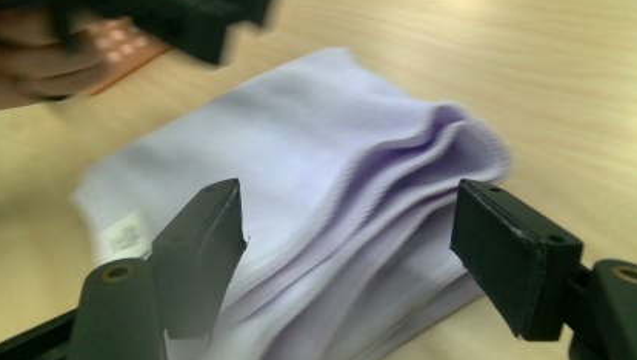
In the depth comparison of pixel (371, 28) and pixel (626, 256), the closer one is pixel (626, 256).
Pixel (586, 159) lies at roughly 184 mm from the camera.
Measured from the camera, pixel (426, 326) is 149 mm away.
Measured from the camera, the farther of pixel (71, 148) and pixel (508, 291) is pixel (71, 148).
